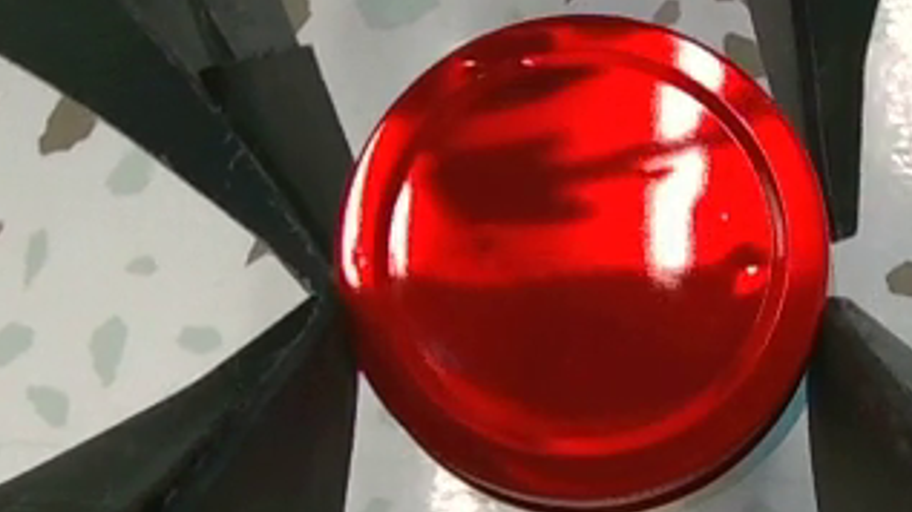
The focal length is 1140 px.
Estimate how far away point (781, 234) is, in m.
0.139
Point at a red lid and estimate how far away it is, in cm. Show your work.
Pixel: (585, 243)
Edges: (504, 495), (659, 29)
Size in pixels = √((659 − 504)² + (495 − 29)²) = 491 px
Actual size ≈ 6.2 cm
Distance = focal length × actual size ÷ size in pixels = 1140 × 6.2 ÷ 491 = 14.4 cm
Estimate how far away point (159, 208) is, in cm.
29.8
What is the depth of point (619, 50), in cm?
14.7
